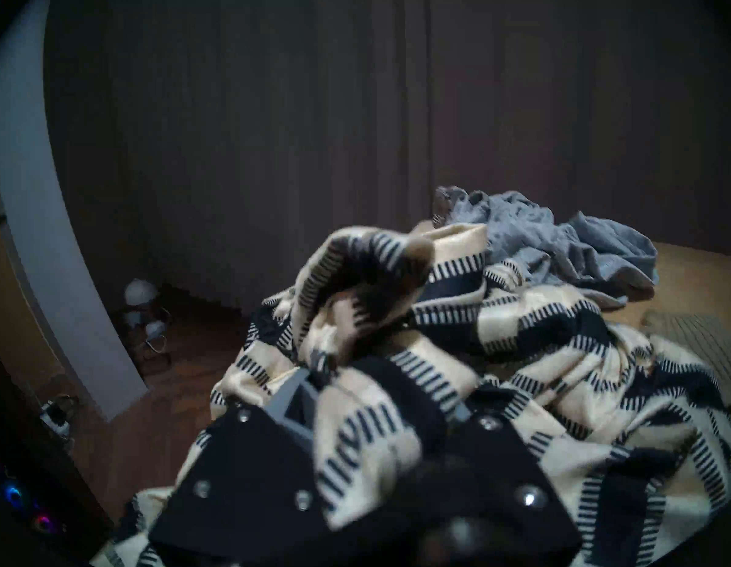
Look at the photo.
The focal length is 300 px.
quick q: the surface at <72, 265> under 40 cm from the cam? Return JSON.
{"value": false}
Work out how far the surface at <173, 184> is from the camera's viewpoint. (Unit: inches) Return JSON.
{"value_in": 58}
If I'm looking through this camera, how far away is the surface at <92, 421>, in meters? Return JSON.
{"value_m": 0.98}
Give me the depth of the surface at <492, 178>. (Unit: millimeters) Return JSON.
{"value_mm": 872}
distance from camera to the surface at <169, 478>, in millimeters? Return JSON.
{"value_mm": 811}
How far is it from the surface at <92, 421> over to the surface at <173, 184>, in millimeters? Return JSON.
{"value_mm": 1199}
